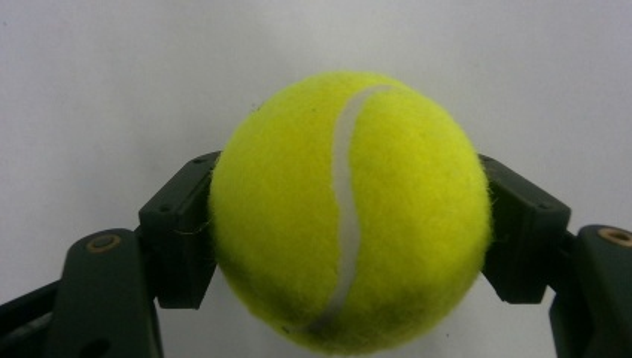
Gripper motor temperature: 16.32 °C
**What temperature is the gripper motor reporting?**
The gripper motor is reporting 16.32 °C.

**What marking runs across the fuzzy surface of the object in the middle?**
A curved, pale whitish seam line runs across it.

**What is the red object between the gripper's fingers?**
The object between the fingers isn't red; it is a yellow-green tennis ball.

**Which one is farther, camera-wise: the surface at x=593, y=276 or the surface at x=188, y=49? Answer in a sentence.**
That's the surface at x=188, y=49.

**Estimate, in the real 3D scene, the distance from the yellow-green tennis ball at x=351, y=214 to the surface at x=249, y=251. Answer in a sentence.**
I get 0.023 m.

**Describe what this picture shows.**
A fuzzy yellow-green tennis ball sits between two dark gripper fingers against a plain whitish-grey background.

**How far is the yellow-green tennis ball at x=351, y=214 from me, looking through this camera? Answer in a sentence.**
The camera is 0.061 m from the yellow-green tennis ball at x=351, y=214.

